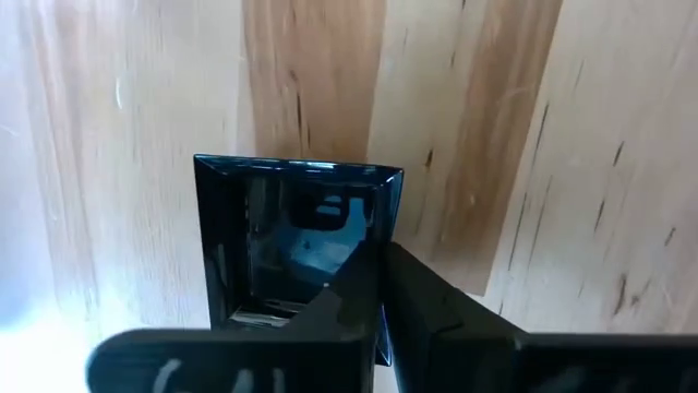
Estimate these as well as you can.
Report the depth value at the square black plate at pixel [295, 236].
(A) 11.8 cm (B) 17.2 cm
A
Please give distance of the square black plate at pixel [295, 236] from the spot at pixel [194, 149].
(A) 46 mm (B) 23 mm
A
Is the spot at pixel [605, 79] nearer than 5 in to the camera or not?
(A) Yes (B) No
A
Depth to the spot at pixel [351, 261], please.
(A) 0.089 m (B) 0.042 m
A
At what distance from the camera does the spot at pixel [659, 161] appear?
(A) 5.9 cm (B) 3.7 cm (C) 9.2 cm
C
